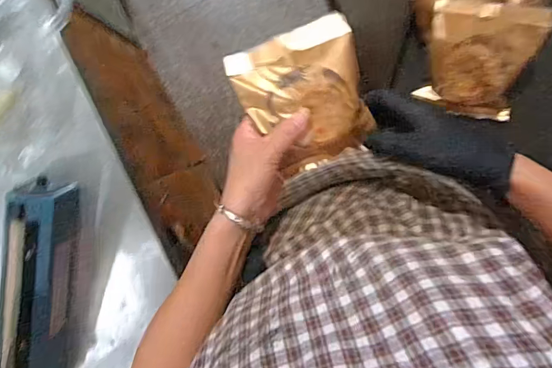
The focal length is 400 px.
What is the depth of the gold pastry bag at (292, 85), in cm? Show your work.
Edge pixels: (281, 34), (332, 157)
Physical size ≈ 12.9 cm
Apparent size = sqrt((332 - 281)^2 + (157 - 34)^2) = 133 px
Depth = focal length * physical size / apparent size = 400 * 12.9 / 133 = 38.8 cm
